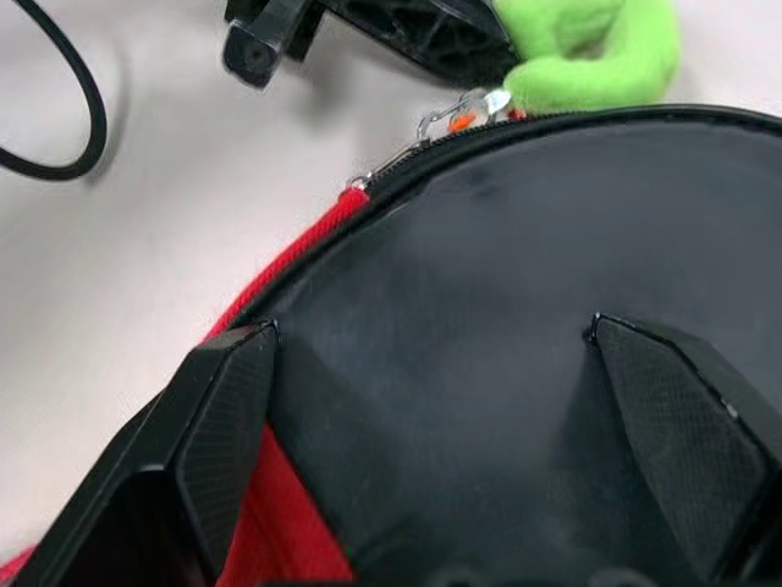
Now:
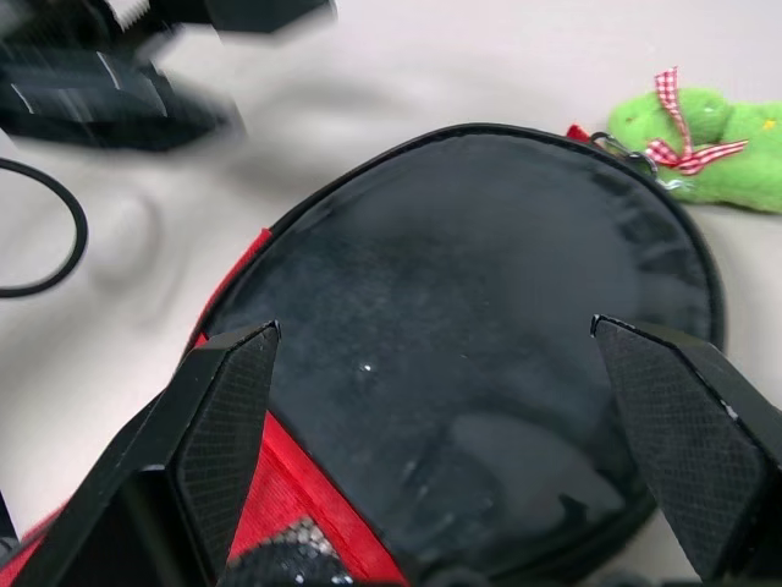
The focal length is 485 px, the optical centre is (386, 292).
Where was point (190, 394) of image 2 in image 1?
on the gripper
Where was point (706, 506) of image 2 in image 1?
on the gripper
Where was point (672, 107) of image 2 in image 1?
out of view
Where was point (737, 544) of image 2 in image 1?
on the gripper
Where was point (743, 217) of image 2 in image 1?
out of view
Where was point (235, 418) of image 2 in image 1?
on the gripper
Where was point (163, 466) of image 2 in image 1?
on the gripper
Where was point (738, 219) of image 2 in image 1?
out of view
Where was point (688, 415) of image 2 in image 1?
on the gripper
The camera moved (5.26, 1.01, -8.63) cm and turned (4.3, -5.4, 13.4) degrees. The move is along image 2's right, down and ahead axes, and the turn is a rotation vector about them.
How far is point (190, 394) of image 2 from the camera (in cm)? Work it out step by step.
In image 1: it moves with the camera, so can't triangulate
Depth by eye ≈ 6.8 cm
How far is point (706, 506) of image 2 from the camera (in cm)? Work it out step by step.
In image 1: it moves with the camera, so can't triangulate
Depth by eye ≈ 6.8 cm
